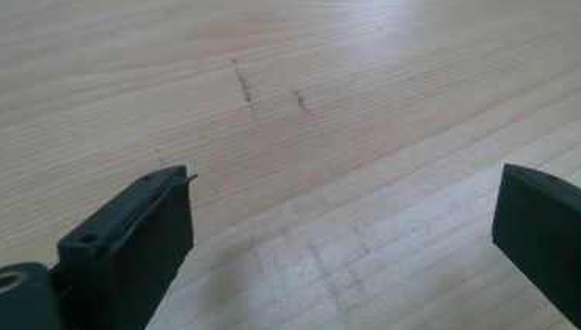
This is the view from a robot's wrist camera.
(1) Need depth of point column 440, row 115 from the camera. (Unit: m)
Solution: 0.142 m
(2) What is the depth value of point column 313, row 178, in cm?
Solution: 13.1 cm
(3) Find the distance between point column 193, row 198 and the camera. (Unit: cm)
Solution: 13.0 cm
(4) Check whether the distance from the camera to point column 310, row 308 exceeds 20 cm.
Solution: No
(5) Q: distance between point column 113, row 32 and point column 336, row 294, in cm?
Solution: 17.5 cm
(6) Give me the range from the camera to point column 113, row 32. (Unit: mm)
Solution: 185 mm
